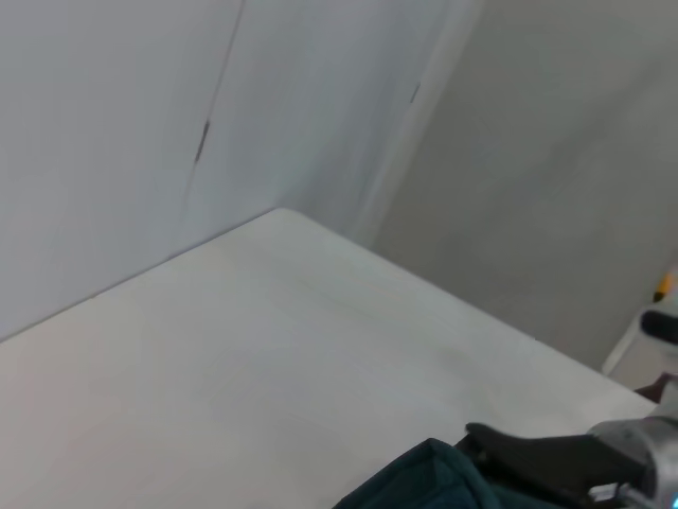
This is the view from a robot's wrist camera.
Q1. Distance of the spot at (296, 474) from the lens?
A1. Roughly 45.5 centimeters

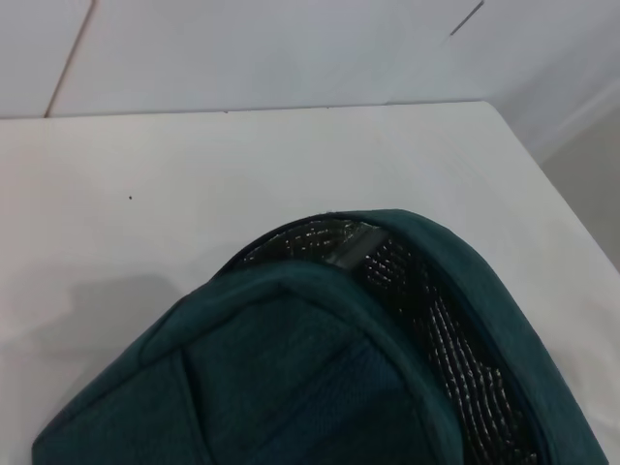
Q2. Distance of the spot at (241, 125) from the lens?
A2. Roughly 49.9 centimeters

